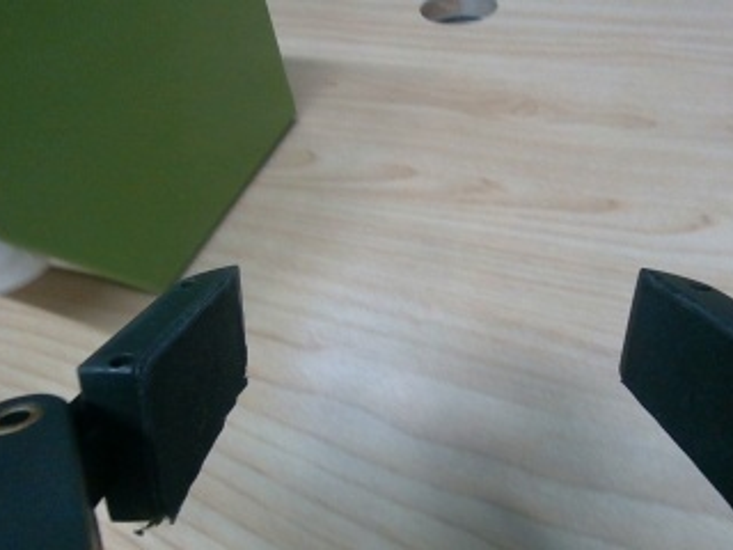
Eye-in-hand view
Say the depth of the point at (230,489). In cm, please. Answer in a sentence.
From the lens, the point at (230,489) is about 14.5 cm away.
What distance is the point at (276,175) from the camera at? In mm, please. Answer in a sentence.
Along the camera's viewing axis, the point at (276,175) is 234 mm out.
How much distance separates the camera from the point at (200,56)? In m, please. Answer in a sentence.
In camera coordinates, the point at (200,56) has a depth of 0.185 m.
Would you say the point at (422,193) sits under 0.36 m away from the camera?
yes
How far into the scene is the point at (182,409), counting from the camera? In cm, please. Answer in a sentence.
In camera coordinates, the point at (182,409) has a depth of 7.1 cm.
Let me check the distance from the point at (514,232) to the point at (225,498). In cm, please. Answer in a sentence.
The point at (514,232) and the point at (225,498) sit about 13.5 cm from each other.
